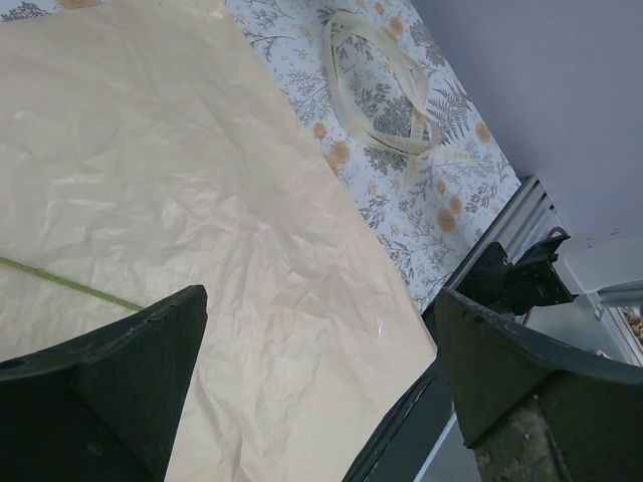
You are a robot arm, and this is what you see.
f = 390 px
<question>camera to the surface at (314,40) longer than camera to the surface at (544,182)? Write 1 for yes and 0 for no.</question>
<answer>0</answer>
<question>From the camera's point of view, which is nearer: the surface at (514,375) or the surface at (537,65)?</question>
<answer>The surface at (514,375) is in front.</answer>
<question>what is distance of the surface at (482,214) to the camera</question>
<answer>0.653 meters or so.</answer>
<question>Compute the depth of the surface at (171,463) in camera coordinates.</question>
<answer>Approximately 0.344 meters.</answer>
<question>How far off is the surface at (8,356) from whoever took this picture?</question>
<answer>Approximately 0.302 meters.</answer>
<question>Estimate, in the real 3D scene, the distance from the surface at (8,356) to the surface at (171,463).</question>
<answer>I get 0.159 meters.</answer>
